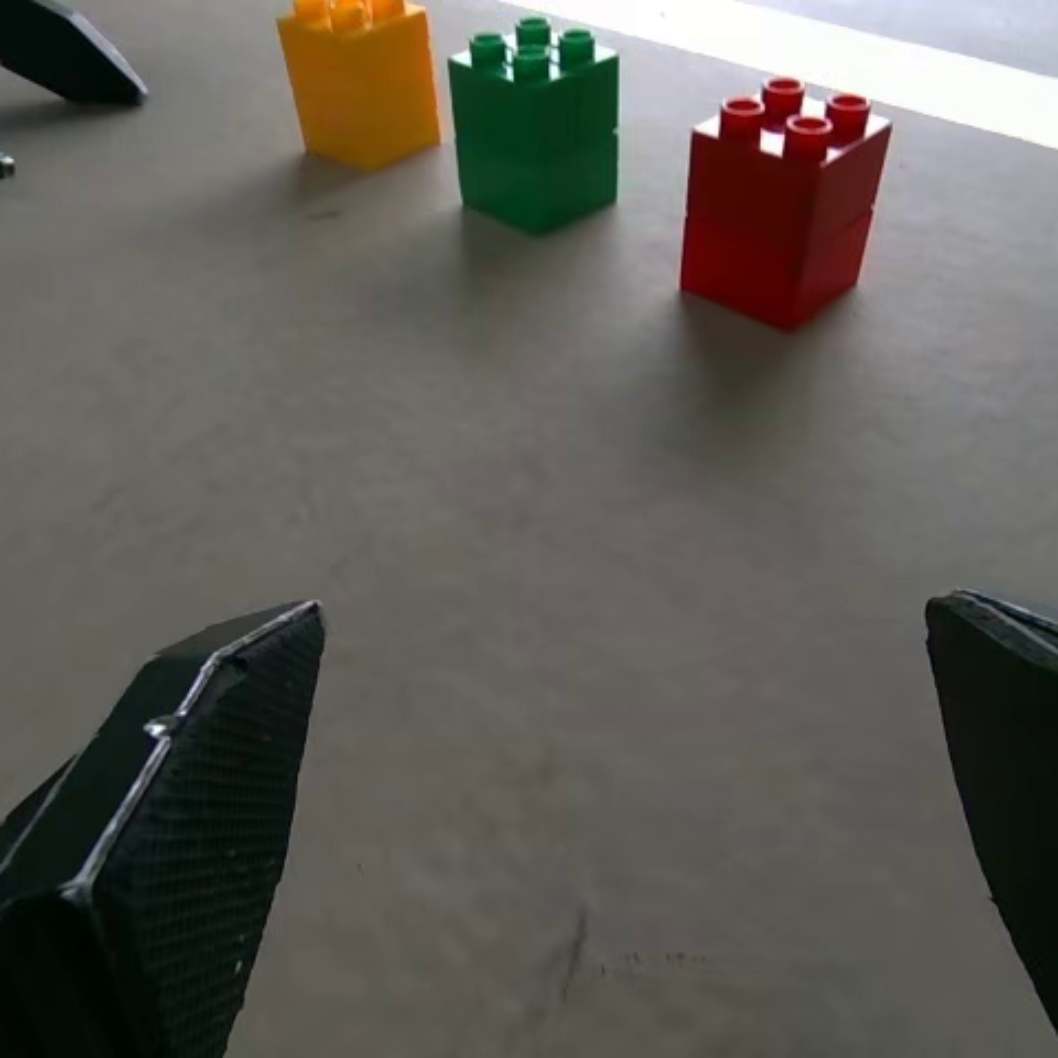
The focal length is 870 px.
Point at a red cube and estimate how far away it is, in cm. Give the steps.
Pixel: (785, 199)
Edges: (750, 316), (802, 86)
Apparent size = √((802 − 750)² + (316 − 86)²) = 236 px
Physical size ≈ 5.2 cm
Depth = focal length × physical size ÷ apparent size = 870 × 5.2 ÷ 236 = 19.2 cm
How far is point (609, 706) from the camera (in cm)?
14.0
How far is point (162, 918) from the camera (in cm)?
6.4
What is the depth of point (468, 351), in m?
0.21
